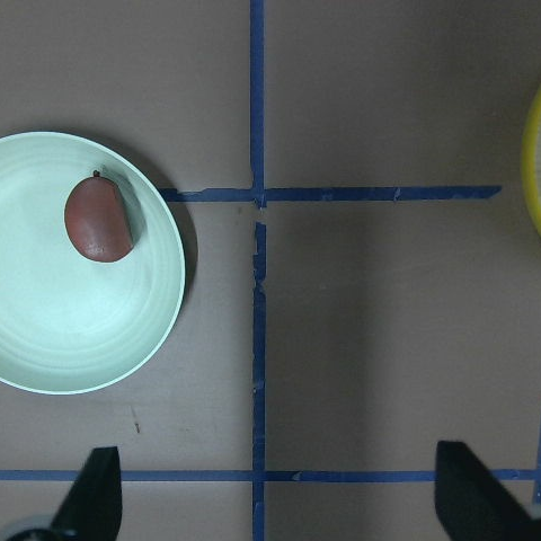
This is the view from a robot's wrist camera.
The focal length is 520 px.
[INFO] the mango up/down from approach axis (gripper frame): up: 0.072 m
[INFO] the plate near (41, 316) forward distance from tips along the gripper's axis: 0.261 m
[INFO] the mango distance along gripper axis: 0.214 m
[INFO] required lateral move for the plate: left
